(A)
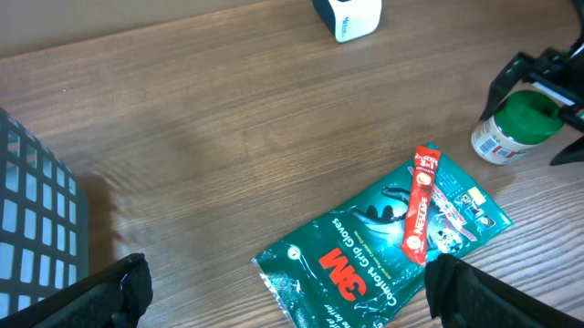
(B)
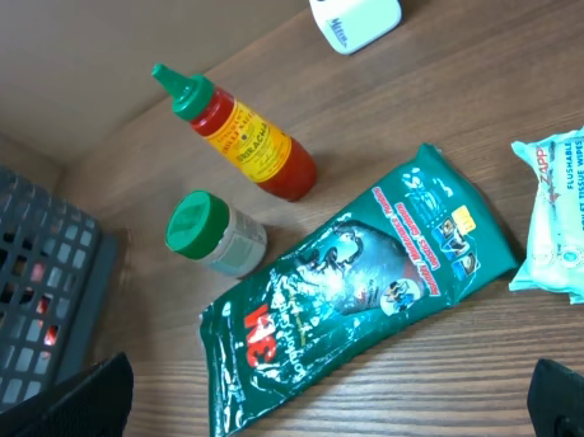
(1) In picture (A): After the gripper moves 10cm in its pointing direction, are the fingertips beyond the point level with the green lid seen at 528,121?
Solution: no
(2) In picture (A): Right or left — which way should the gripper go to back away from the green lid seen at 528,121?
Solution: left
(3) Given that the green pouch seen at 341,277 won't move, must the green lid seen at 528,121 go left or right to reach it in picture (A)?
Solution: left
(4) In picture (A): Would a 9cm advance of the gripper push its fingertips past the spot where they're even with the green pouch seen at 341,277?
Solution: no
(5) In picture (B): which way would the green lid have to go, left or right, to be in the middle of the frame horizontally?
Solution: right
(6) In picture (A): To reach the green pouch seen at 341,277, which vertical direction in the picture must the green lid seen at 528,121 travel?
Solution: down
